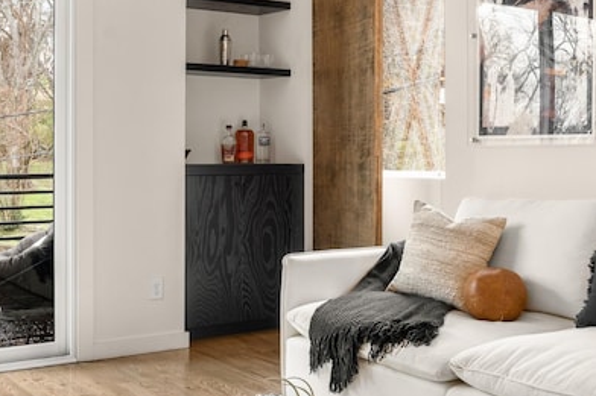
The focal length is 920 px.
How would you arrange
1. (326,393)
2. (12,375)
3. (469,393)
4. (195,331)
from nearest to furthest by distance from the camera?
1. (469,393)
2. (326,393)
3. (12,375)
4. (195,331)

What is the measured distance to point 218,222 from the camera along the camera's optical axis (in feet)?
16.6

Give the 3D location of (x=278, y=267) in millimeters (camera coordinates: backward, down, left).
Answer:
(-5308, 405, 110)

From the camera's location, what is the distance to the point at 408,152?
16.1 feet

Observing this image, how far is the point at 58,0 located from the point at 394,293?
7.27 ft

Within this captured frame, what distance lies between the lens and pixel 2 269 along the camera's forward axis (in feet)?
14.1

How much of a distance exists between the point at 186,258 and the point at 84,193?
73cm

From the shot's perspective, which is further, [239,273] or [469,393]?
[239,273]

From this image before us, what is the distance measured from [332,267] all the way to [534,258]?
31.5 inches

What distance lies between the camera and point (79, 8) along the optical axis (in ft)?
14.6

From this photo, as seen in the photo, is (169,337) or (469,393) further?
(169,337)

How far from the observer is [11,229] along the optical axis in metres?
4.31

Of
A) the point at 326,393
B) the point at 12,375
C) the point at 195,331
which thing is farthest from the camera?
the point at 195,331

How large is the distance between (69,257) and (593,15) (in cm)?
266

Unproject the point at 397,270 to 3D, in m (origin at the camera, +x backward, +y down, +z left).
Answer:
(-3.72, 0.30, -0.40)

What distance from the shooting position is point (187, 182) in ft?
16.2

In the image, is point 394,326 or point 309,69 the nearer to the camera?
point 394,326

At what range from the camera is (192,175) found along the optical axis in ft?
16.2

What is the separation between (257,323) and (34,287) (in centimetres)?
135

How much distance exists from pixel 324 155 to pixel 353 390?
81.6 inches

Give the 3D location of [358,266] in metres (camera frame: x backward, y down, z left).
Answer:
(-3.78, 0.28, -0.25)

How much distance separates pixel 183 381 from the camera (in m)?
4.10

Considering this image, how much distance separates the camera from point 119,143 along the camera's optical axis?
181 inches
